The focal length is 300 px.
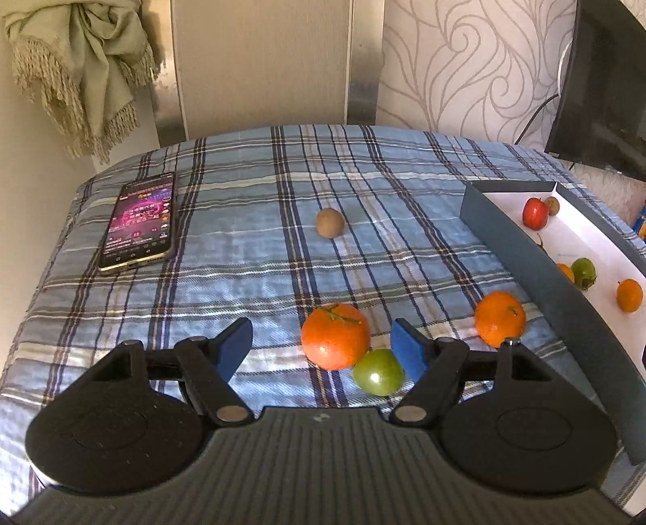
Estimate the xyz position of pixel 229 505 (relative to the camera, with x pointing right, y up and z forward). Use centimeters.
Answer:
(-1.5, -4.1, 3.5)

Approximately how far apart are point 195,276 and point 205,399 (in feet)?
0.552

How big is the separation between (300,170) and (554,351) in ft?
1.030

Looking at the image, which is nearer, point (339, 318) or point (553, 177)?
point (339, 318)

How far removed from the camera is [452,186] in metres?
0.341

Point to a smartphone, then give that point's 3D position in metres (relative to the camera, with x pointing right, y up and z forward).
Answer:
(141, 223), at (-0.176, 0.030, 0.256)

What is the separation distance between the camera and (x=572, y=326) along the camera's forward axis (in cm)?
15.8

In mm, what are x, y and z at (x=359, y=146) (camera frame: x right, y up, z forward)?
(49, 143, 385)

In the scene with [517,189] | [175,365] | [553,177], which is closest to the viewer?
[175,365]

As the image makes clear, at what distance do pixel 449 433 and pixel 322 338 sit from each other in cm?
10.6

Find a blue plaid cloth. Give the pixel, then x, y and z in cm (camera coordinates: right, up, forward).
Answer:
(249, 258), at (-5.7, -0.4, 23.5)

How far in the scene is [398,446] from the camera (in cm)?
5.0

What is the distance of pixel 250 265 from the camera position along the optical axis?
0.228m

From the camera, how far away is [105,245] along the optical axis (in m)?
0.230

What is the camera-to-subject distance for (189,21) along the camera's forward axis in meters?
0.334

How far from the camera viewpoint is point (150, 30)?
0.318m

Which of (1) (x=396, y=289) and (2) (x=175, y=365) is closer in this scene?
(2) (x=175, y=365)

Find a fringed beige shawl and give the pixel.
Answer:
(76, 69)

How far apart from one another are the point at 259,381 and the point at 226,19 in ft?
1.605

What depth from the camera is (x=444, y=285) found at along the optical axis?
0.217 meters
